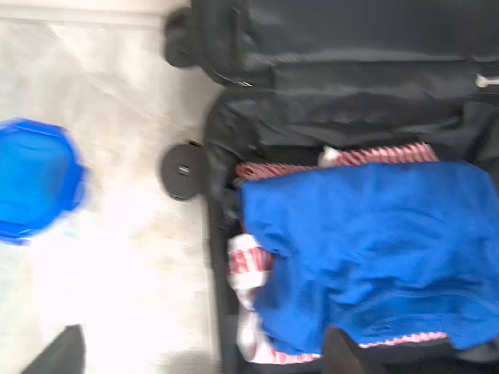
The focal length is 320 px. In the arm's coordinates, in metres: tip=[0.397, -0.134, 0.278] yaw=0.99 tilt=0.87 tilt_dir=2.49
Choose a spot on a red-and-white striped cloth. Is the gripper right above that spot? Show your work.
Red-and-white striped cloth: at (250, 260)
Spot straight below the gripper: (178, 316)
Offset right in the picture ≈ 0.065 m
Offset up in the picture ≈ 0.046 m
Picture right, in the arm's axes = (cos(yaw), sin(yaw)) = (cos(0.99), sin(0.99)) = (0.549, 0.836)
Picture up, in the arm's axes = (-sin(yaw), cos(yaw)) = (-0.836, 0.549)
Move = offset right × picture right + offset up × picture up = 0.065 × (0.549, 0.836) + 0.046 × (-0.836, 0.549) = (-0.003, 0.080) m
New position = tip + move = (0.397, -0.134) + (-0.003, 0.080) = (0.394, -0.054) m
Length of the move = √((-0.003)² + 0.080²) = 0.080 m
Lined up (within 0.02 m)? 0.080 ≥ 0.02, so no
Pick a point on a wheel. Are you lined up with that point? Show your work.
Wheel: at (183, 162)
Spot straight below the gripper: (178, 316)
Offset right in the picture ≈ 0.001 m
Offset up in the picture ≈ 0.146 m
Picture right, in the arm's axes = (cos(yaw), sin(yaw)) = (cos(0.99), sin(0.99)) = (0.549, 0.836)
Picture up, in the arm's axes = (-sin(yaw), cos(yaw)) = (-0.836, 0.549)
Move = offset right × picture right + offset up × picture up = 0.001 × (0.549, 0.836) + 0.146 × (-0.836, 0.549) = (-0.122, 0.081) m
New position = tip + move = (0.397, -0.134) + (-0.122, 0.081) = (0.275, -0.053) m
Length of the move = √((-0.122)² + 0.081²) = 0.146 m
Lined up (within 0.02 m)? 0.146 ≥ 0.02, so no
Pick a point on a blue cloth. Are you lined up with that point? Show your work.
Blue cloth: at (393, 242)
Spot straight below the gripper: (178, 316)
Offset right in the picture ≈ 0.221 m
Offset up in the picture ≈ 0.065 m
Picture right, in the arm's axes = (cos(yaw), sin(yaw)) = (cos(0.99), sin(0.99)) = (0.549, 0.836)
Picture up, in the arm's axes = (-sin(yaw), cos(yaw)) = (-0.836, 0.549)
Move = offset right × picture right + offset up × picture up = 0.221 × (0.549, 0.836) + 0.065 × (-0.836, 0.549) = (0.067, 0.220) m
New position = tip + move = (0.397, -0.134) + (0.067, 0.220) = (0.464, 0.086) m
Length of the move = √(0.067² + 0.220²) = 0.230 m
Lined up (within 0.02 m)? 0.230 ≥ 0.02, so no
